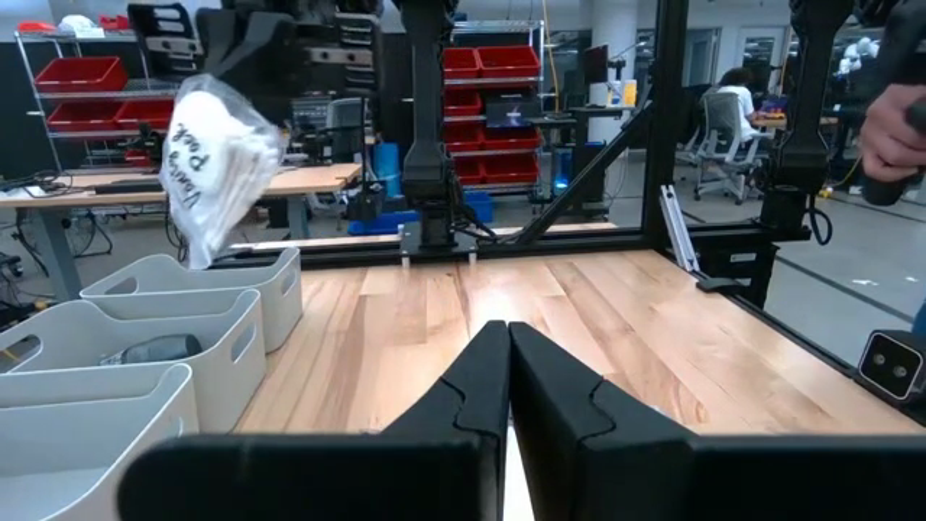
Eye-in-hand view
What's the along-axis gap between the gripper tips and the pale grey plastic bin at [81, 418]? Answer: 6.9 in
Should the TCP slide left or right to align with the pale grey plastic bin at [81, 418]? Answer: Left
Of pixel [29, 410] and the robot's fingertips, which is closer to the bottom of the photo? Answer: Pixel [29, 410]
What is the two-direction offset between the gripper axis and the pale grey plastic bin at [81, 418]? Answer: Left: 11.3 in / down: 6.3 in
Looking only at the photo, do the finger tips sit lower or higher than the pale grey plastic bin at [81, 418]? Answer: Higher
